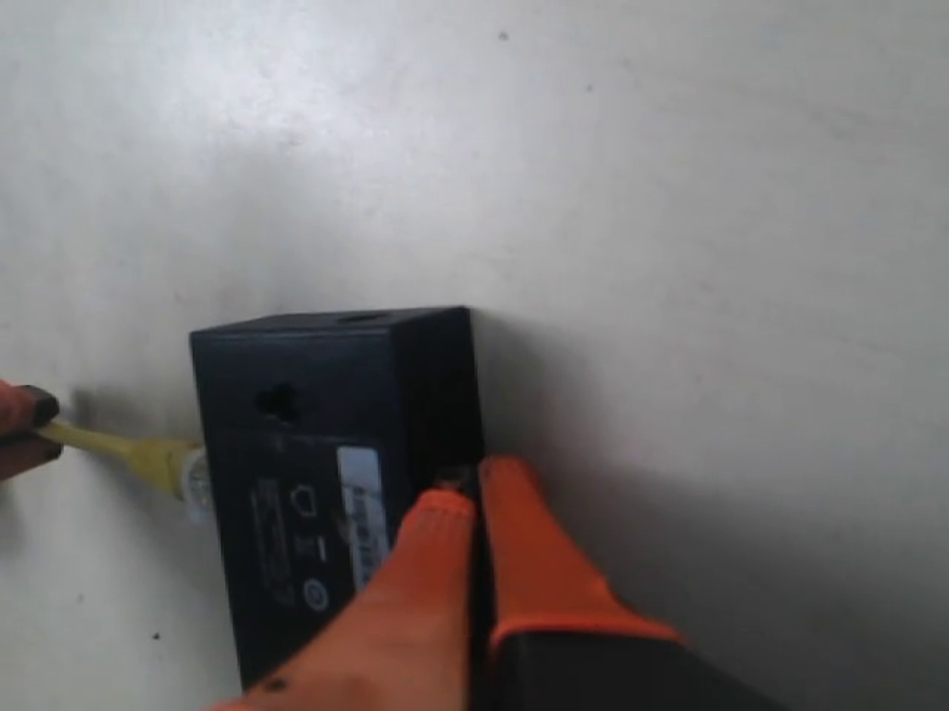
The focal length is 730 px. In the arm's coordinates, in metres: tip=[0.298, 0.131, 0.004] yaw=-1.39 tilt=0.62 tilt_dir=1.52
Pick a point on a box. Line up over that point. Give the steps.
Box: pixel (298, 446)
Spot straight below the gripper: (546, 481)
Gap right in the picture ≈ -0.028 m
Gap up in the picture ≈ 0.011 m
Picture right, in the arm's axes = (cos(yaw), sin(yaw)) = (cos(-1.39), sin(-1.39)) = (0.180, -0.984)
Picture up, in the arm's axes = (-sin(yaw), cos(yaw)) = (0.984, 0.180)
Move = gap right × picture right + gap up × picture up = -0.028 × (0.180, -0.984) + 0.011 × (0.984, 0.180) = (0.006, 0.030) m
New position = tip + move = (0.298, 0.131) + (0.006, 0.030) = (0.304, 0.161) m
Length of the move = √(0.006² + 0.030²) = 0.031 m
Already lined up (within 0.02 m)? 0.031 ≥ 0.02, so no
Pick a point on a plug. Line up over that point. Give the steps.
Plug: pixel (165, 464)
Spot straight below the gripper: (546, 481)
Gap right in the picture ≈ -0.087 m
Gap up in the picture ≈ -0.012 m (measured parallel to the ground, though from here the point appears above the landing spot)
Picture right, in the arm's axes = (cos(yaw), sin(yaw)) = (cos(-1.39), sin(-1.39)) = (0.180, -0.984)
Picture up, in the arm's axes = (-sin(yaw), cos(yaw)) = (0.984, 0.180)
Move = gap right × picture right + gap up × picture up = -0.087 × (0.180, -0.984) + (-0.012) × (0.984, 0.180) = (-0.027, 0.083) m
New position = tip + move = (0.298, 0.131) + (-0.027, 0.083) = (0.271, 0.214) m
Length of the move = √((-0.027)² + 0.083²) = 0.087 m
Already lined up (within 0.02 m)? 0.087 ≥ 0.02, so no
